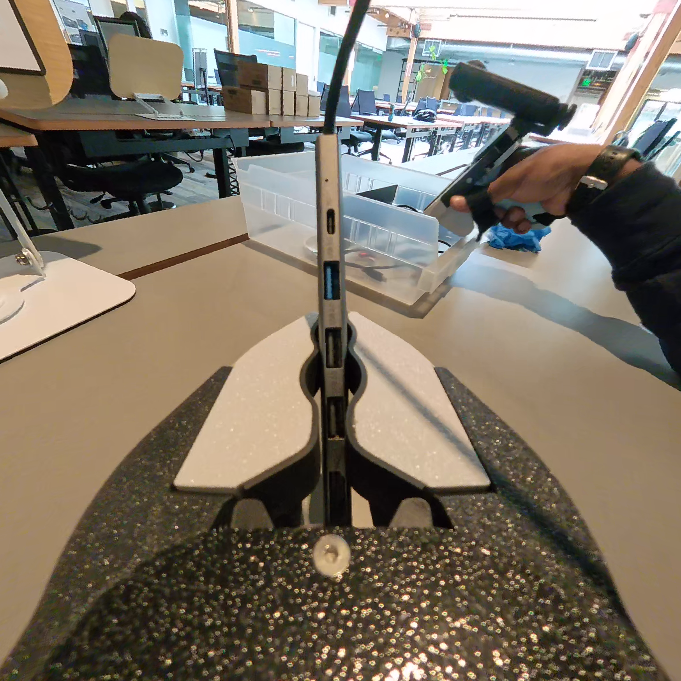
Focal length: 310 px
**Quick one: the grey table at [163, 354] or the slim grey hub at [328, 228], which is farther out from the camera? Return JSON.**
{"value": "grey table"}

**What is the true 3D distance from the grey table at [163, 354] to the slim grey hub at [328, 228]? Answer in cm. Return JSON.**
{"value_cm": 21.6}

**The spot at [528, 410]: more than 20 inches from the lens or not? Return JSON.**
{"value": false}

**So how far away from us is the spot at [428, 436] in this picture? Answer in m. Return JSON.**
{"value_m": 0.073}

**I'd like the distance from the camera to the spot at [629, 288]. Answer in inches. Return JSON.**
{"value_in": 12.3}

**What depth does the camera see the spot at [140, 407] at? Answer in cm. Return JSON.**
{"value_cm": 21.5}

